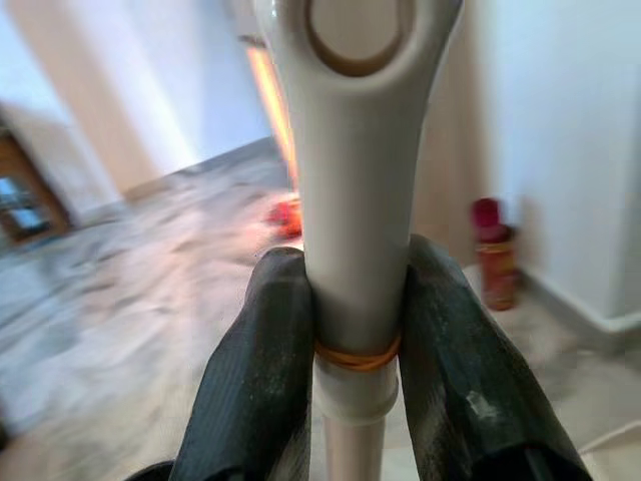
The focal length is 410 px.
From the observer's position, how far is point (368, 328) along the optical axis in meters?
0.08

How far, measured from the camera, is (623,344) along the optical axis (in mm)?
835

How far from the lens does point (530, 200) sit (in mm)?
905

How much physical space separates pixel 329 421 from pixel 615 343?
0.95 m

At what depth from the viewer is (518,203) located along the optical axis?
95.0 centimetres

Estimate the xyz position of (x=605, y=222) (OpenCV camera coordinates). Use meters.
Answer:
(0.530, -0.030, 0.760)

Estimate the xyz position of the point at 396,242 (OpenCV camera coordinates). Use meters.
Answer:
(0.013, 0.001, 0.073)

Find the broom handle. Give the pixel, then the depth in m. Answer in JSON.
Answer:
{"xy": [352, 199], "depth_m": 0.066}

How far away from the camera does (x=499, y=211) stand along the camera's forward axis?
3.056 feet

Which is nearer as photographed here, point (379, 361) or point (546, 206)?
point (379, 361)

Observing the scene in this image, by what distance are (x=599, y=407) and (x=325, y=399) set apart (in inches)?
36.48

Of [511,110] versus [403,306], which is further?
[511,110]

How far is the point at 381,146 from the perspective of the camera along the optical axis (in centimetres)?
6.2

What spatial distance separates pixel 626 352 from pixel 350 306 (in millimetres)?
1028

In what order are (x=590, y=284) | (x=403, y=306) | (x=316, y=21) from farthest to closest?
(x=590, y=284), (x=403, y=306), (x=316, y=21)

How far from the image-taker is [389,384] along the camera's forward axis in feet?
0.31

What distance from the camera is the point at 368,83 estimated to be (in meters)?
0.06

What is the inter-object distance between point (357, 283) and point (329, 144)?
0.03m
